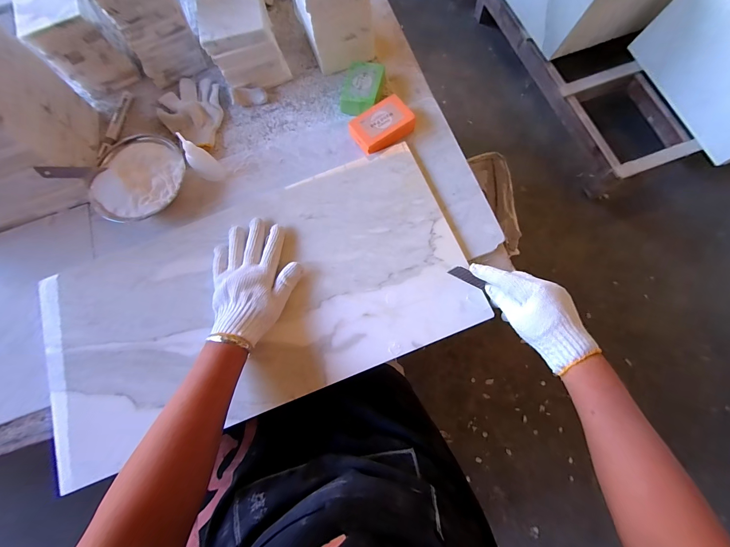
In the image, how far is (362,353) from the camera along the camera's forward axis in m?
0.427

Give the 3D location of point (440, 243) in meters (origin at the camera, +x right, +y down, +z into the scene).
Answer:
(0.110, -0.044, 0.457)

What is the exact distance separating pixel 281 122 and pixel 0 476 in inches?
77.14

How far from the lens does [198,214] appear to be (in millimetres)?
505

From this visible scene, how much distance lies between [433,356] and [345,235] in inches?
33.59

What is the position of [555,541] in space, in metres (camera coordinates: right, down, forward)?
(0.649, 0.912, 1.058)

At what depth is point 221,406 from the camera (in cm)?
34.2

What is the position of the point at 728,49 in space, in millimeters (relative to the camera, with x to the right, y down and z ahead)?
(1253, -772, 1071)

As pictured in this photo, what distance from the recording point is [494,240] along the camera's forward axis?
467mm

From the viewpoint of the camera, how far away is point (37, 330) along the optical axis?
1.549 feet

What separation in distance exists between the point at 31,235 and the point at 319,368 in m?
0.537

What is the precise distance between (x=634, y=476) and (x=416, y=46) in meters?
2.067

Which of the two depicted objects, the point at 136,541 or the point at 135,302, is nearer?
the point at 136,541

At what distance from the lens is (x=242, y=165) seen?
0.531m

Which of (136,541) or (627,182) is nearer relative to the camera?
(136,541)

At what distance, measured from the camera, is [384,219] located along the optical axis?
1.579ft

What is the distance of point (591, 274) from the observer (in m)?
1.322

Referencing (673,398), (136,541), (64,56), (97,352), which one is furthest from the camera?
(673,398)

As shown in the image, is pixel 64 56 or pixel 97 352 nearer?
pixel 97 352

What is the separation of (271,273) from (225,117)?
32.9 centimetres

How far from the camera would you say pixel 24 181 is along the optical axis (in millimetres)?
467

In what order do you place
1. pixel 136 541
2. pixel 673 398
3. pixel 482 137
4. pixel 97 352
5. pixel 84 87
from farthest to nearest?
pixel 482 137, pixel 673 398, pixel 84 87, pixel 97 352, pixel 136 541

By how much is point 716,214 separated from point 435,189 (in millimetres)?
1680
